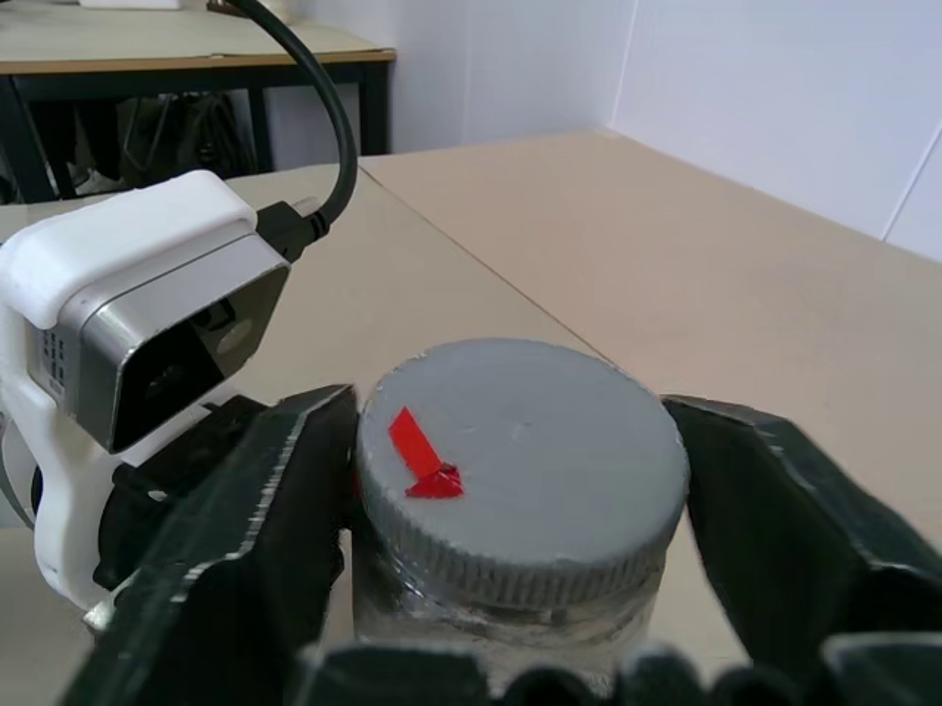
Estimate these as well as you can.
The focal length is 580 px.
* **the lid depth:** 7.6cm
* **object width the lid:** 4.4cm
